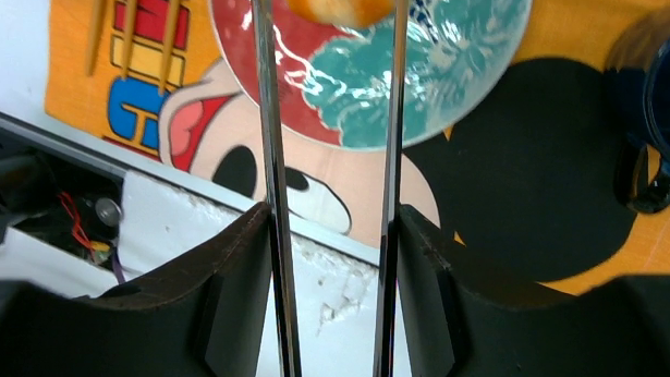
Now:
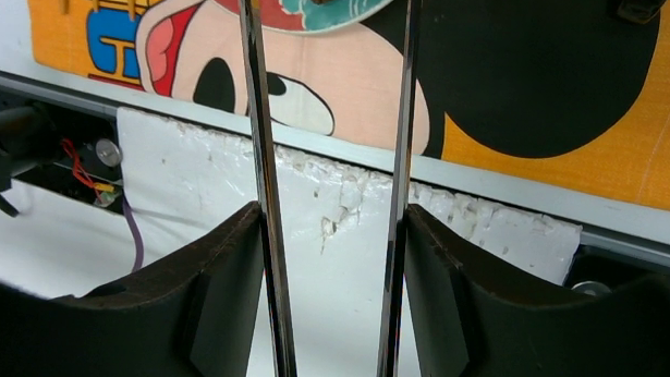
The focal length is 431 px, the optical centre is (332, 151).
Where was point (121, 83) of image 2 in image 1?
[137, 150]
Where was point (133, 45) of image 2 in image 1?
[156, 117]
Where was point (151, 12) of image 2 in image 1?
[182, 92]
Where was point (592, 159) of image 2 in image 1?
[577, 290]
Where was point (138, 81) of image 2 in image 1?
[156, 152]
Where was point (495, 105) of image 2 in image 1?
[500, 232]
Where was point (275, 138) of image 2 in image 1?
[288, 226]
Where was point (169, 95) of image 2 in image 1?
[187, 170]
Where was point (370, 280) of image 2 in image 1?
[360, 366]
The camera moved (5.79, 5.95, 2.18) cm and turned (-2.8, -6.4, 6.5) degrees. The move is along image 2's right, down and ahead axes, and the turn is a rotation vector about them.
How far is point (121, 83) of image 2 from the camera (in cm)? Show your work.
In image 1: (137, 150)
Lens distortion: small
Without the rotation = (137, 150) rotated by (2.8, 6.4, -6.5) degrees = (192, 148)
Shift in x = 192 - 121 = 71 px
Pixels from centre = 192 - 332 = -140 px
Depth = (focal length × move right - pixels from centre × move ahead) / shift = (431 × 5.79 - (-140) × 2.18) / 71 = (2495.49 - (-305.2)) / 71 = 2800.69 / 71 = 39.4 cm
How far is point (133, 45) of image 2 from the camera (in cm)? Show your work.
In image 1: (156, 117)
Lens distortion: small
Without the rotation = (156, 117) rotated by (2.8, 6.4, -6.5) degrees = (206, 114)
Shift in x = 206 - 133 = 73 px
Pixels from centre = 206 - 332 = -126 px
Depth = (focal length × move right - pixels from centre × move ahead) / shift = (431 × 5.79 - (-126) × 2.18) / 73 = (2495.49 - (-274.68)) / 73 = 2770.17 / 73 = 37.9 cm
